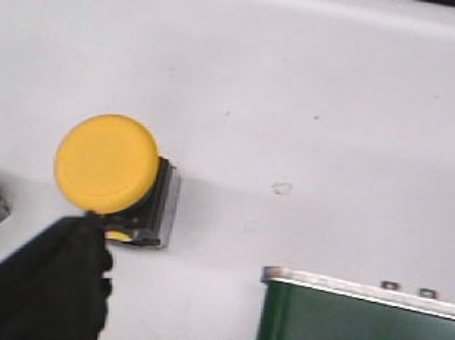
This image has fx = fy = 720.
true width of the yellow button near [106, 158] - 0.04 meters
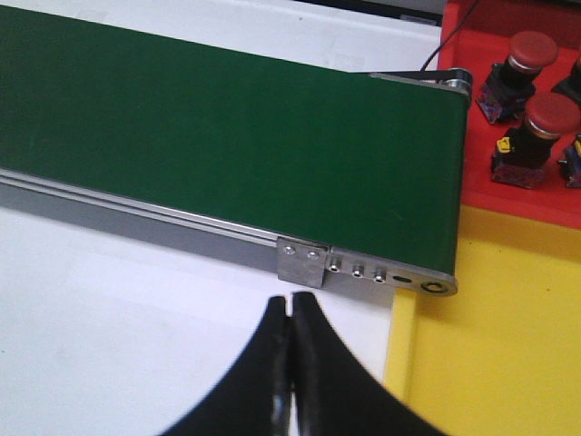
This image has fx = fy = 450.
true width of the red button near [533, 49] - 0.04 meters
